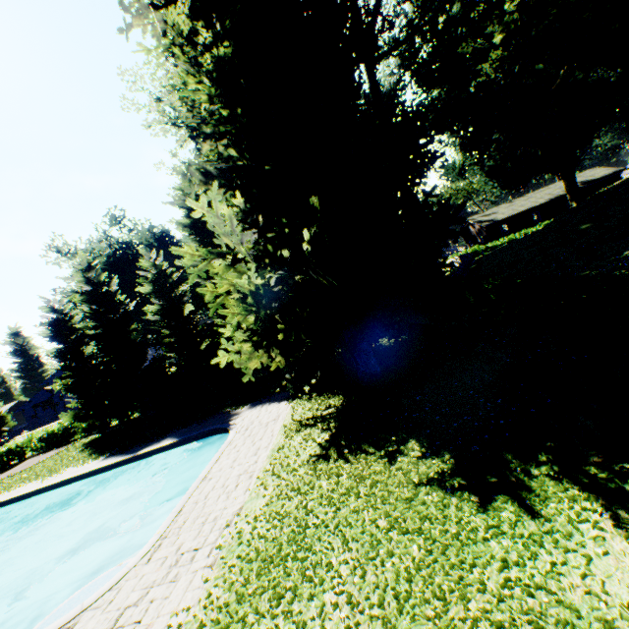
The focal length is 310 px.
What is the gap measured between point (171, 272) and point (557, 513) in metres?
25.2

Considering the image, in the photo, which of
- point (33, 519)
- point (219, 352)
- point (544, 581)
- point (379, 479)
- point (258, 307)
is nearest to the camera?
point (544, 581)

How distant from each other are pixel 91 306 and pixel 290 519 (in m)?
25.3

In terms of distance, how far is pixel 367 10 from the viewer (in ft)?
36.0

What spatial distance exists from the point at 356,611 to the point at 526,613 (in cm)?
218

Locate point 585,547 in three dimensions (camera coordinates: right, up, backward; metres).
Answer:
(3.64, -3.14, -4.23)

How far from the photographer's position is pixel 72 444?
27.0 meters

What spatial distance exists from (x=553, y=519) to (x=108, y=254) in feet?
168

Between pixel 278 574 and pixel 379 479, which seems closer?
pixel 278 574

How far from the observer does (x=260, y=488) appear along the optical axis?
878 centimetres

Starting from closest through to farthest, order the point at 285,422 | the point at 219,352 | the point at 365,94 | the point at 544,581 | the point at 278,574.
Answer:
the point at 544,581, the point at 278,574, the point at 219,352, the point at 285,422, the point at 365,94

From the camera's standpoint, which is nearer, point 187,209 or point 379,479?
point 379,479

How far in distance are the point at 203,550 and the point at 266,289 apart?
6746 mm

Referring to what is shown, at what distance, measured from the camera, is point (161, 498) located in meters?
15.7

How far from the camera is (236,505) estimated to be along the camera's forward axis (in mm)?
8438

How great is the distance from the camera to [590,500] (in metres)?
4.77

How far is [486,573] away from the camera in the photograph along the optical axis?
4.40m

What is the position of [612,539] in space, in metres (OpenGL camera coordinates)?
(3.96, -2.98, -4.18)

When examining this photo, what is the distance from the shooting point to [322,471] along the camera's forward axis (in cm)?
834

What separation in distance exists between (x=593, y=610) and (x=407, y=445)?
4.49m

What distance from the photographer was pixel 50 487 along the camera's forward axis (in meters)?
17.7

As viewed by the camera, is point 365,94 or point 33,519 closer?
point 33,519

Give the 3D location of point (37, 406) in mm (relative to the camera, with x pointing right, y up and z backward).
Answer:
(-54348, -18052, -61781)
